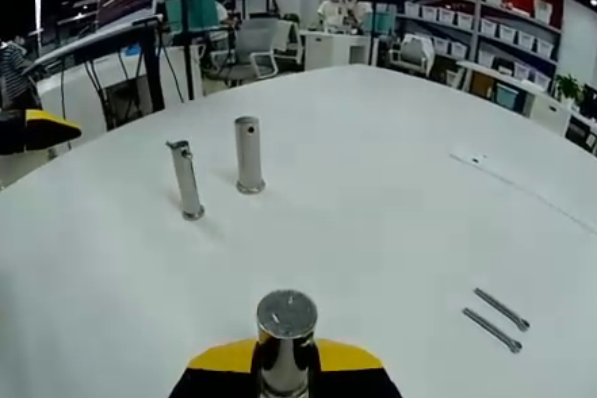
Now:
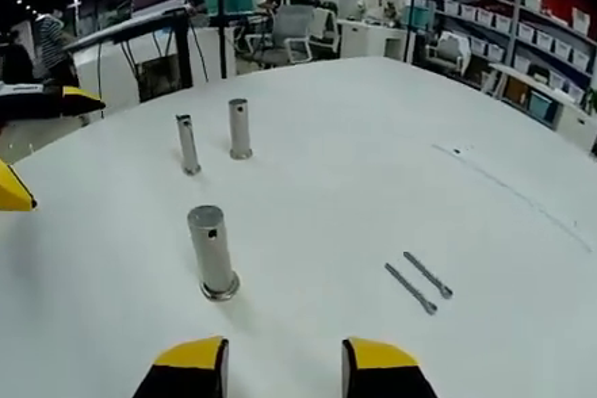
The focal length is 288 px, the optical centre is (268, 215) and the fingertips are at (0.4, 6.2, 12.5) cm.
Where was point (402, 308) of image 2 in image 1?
[489, 355]
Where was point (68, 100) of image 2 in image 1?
[33, 128]
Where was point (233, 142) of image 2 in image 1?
[241, 172]
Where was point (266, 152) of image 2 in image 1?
[276, 181]
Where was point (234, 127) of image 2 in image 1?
[243, 153]
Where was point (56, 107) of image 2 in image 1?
[18, 138]
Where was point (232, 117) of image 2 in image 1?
[239, 140]
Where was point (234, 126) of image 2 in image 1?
[243, 151]
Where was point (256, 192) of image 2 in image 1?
[280, 234]
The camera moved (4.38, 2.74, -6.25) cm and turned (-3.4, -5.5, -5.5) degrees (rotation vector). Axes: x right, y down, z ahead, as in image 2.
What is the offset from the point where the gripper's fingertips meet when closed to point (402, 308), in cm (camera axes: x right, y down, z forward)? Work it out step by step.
In image 1: (489, 355)
Lens distortion: too large to triangulate
Depth by eye ≈ 17.2 cm
Right of the camera ≈ 9.0 cm
Down from the camera ≈ 6.3 cm
Offset = (right, down, depth) − fingertips = (9.0, 6.3, 17.2) − (0.4, 6.2, 12.5) = (8.6, 0.1, 4.7) cm
Between the fingers? no
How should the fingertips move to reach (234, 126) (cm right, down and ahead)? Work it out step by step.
In image 1: (243, 151)
Lens distortion: small
Corrected for the turn = (243, 151) rotated by (3.4, 5.5, 5.5) degrees = (278, 132)
Disparity in x = 278 − 234 = 44 px
Pixels from centre = 278 − 268 = 10 px
Depth = (focal length × move right − pixels from centre × move ahead) ÷ disparity = (288 × 4.38 − 10 × (-6.25)) ÷ 44 = (1261.44 − (-62.5)) ÷ 44 = 1323.94 ÷ 44 = 30.1 cm
Right of the camera ≈ -3.7 cm
Down from the camera ≈ -9.6 cm
Offset = (right, down, depth) − fingertips = (-3.7, -9.6, 30.1) − (0.4, 6.2, 12.5) = (-4.1, -15.8, 17.6) cm
Between the fingers? no
